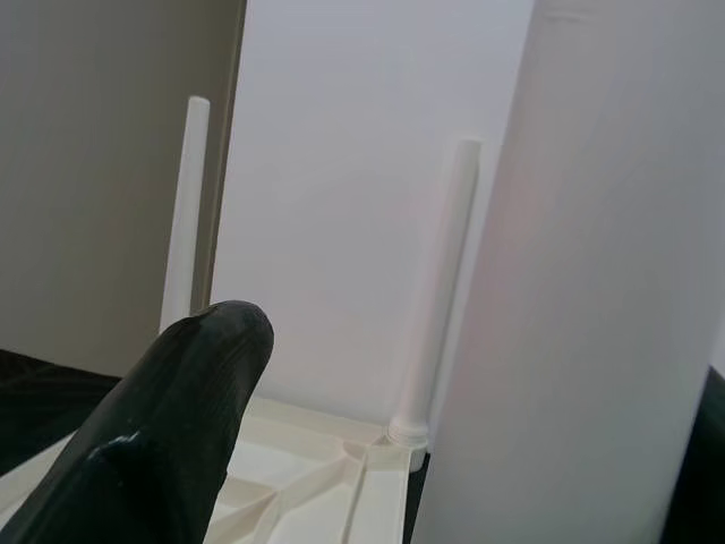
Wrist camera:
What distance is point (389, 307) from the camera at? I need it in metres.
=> It's 0.575 metres away.
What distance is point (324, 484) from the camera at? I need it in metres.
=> It's 0.485 metres away.
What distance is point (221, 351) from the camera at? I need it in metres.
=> It's 0.075 metres away.
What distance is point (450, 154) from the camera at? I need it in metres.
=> It's 0.525 metres away.
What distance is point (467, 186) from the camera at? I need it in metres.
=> It's 0.512 metres away.
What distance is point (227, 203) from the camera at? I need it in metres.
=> It's 0.624 metres away.
